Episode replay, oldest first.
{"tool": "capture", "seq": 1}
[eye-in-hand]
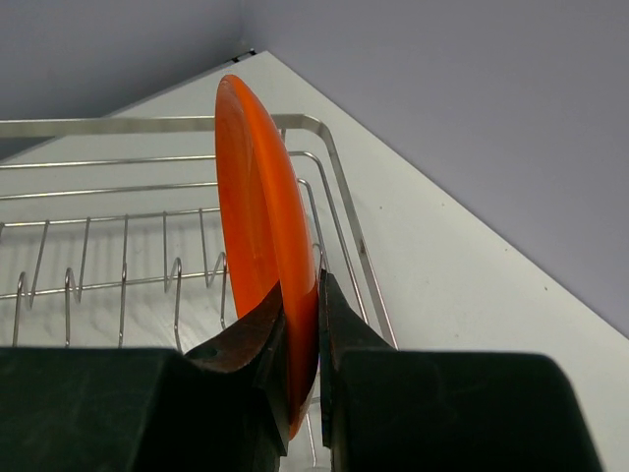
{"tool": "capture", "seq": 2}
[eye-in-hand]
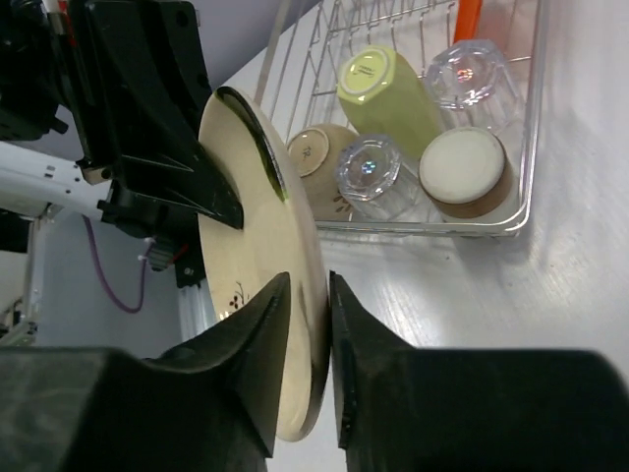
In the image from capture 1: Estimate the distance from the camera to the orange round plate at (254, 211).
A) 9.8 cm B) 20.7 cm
B)
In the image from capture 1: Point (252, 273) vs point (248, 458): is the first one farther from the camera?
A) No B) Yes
B)
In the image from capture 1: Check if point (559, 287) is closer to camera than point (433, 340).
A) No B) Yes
A)
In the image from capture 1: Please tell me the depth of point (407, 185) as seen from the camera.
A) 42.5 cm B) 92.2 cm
A)
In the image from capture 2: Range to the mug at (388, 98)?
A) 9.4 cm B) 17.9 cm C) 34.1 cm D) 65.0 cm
C)
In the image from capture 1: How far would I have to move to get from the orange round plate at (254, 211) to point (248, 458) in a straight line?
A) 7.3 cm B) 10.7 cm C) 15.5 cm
C)
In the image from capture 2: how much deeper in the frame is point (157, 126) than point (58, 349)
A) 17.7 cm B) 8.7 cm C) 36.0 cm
A)
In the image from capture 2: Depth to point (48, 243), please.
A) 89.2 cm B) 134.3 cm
A)
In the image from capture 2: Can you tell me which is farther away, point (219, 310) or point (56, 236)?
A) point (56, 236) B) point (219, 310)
A)
